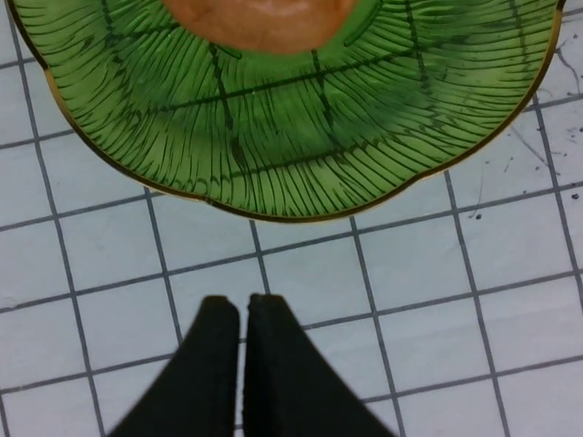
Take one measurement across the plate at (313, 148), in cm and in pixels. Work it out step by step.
Real size ≈ 21.8 cm
Edge pixels: (40, 62), (549, 62)
Size in pixels = 549 - 40 = 509 px
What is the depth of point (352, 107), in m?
0.321
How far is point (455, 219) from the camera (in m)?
0.320
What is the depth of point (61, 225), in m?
0.335
